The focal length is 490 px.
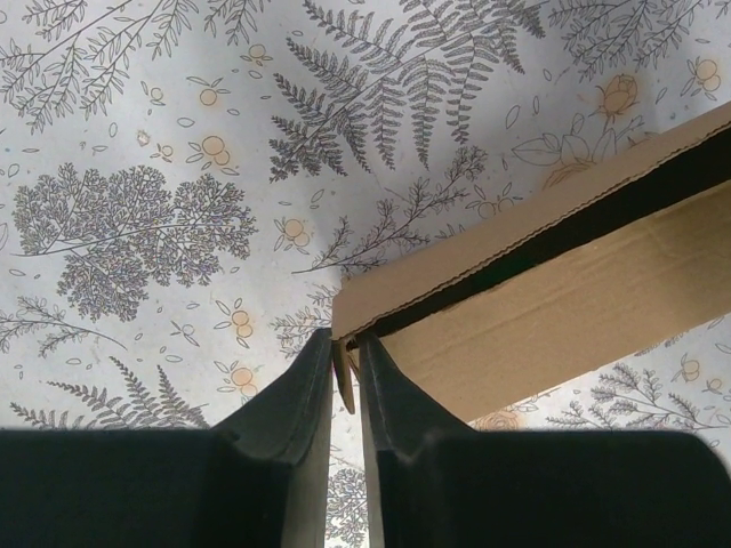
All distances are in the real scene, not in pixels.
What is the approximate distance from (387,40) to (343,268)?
0.393ft

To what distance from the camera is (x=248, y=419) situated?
0.08m

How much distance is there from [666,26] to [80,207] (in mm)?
318

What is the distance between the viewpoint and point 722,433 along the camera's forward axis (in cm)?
30.5

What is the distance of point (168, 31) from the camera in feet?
0.79

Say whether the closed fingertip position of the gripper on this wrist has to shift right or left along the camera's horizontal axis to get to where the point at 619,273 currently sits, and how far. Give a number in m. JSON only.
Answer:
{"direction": "right", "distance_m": 0.098}

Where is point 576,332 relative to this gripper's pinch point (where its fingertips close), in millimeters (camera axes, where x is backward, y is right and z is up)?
(-35, 84, -2)

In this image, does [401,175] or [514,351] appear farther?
[401,175]

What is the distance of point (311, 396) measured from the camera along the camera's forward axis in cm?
9.4

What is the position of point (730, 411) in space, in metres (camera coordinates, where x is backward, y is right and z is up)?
(-0.302, 0.224, -0.085)

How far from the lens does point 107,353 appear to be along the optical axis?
284mm

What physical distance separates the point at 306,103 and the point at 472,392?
0.16 meters

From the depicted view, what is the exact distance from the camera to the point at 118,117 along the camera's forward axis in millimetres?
251

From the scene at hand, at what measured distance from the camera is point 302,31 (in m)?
0.24

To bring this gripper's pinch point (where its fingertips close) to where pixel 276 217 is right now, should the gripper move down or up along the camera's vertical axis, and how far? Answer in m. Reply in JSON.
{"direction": "up", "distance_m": 0.051}

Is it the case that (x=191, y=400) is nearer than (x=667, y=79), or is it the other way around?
(x=667, y=79)

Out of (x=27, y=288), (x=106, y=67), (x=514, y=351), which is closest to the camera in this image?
(x=514, y=351)

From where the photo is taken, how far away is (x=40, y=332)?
0.28 meters

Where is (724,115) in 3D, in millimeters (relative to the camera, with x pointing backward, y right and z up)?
(-174, 126, 56)

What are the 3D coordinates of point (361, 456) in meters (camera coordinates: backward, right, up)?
(-0.304, -0.003, -0.114)

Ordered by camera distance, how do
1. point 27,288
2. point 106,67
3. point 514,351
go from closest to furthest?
1. point 514,351
2. point 106,67
3. point 27,288

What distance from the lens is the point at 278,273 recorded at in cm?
27.4

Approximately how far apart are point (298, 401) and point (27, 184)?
0.25 metres

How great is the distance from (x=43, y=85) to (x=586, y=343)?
283 millimetres

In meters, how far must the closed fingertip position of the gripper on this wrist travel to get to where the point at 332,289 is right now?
0.13

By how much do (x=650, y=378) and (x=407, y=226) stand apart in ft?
0.57
